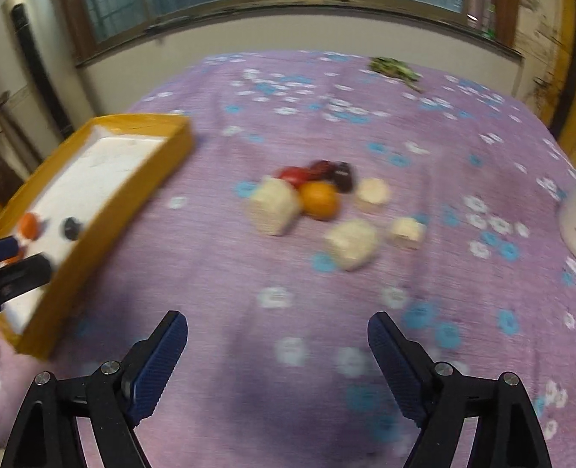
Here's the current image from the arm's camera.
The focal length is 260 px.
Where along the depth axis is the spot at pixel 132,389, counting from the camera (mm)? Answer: 58 mm
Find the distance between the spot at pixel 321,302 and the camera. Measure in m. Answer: 0.173 m
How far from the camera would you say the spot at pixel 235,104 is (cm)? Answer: 36.6 cm
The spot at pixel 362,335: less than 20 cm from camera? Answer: yes
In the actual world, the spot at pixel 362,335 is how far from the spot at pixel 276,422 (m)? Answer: 0.077 m
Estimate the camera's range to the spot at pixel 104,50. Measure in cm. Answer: 110.9 cm
